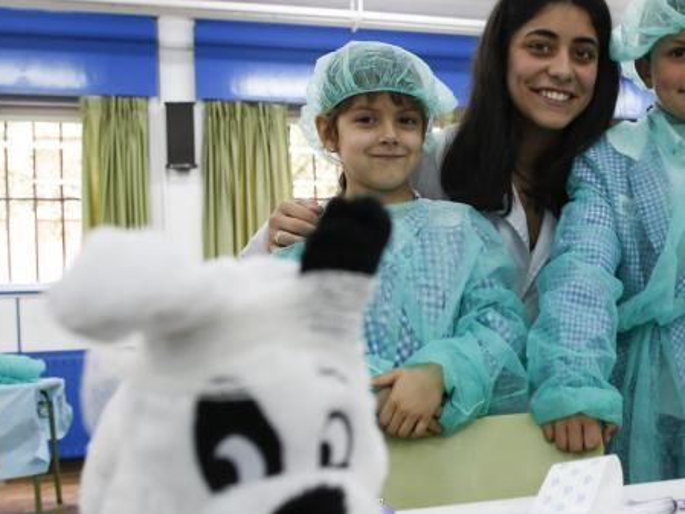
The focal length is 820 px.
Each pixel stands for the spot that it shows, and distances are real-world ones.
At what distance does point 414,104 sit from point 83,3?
4496 millimetres

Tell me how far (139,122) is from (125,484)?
533cm

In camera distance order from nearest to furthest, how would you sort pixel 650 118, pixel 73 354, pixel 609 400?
pixel 609 400 → pixel 650 118 → pixel 73 354

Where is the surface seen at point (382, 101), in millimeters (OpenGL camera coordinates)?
(74, 262, -1432)

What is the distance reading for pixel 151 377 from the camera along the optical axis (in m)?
0.43

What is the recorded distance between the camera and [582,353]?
110cm

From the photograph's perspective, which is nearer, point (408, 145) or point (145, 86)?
point (408, 145)

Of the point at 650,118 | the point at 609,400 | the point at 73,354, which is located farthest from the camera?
the point at 73,354

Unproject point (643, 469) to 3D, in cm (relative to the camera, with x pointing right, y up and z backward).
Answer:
(48, -34, -122)

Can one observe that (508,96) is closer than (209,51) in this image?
Yes

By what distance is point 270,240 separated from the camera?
1.46 meters

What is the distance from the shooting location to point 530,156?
147cm

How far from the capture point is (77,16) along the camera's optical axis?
5.55 meters

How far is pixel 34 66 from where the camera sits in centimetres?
553

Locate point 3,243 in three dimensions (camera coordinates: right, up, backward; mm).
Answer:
(-2074, 58, -5723)

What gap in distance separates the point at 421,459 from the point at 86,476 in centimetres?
68

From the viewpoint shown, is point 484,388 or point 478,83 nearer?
point 484,388

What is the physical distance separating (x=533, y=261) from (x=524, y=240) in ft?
0.14

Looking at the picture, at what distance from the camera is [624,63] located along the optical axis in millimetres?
1452

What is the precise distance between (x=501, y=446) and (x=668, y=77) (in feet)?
2.20

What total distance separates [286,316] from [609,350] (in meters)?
0.81

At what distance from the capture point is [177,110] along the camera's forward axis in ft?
18.2

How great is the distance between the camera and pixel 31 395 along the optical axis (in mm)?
3868
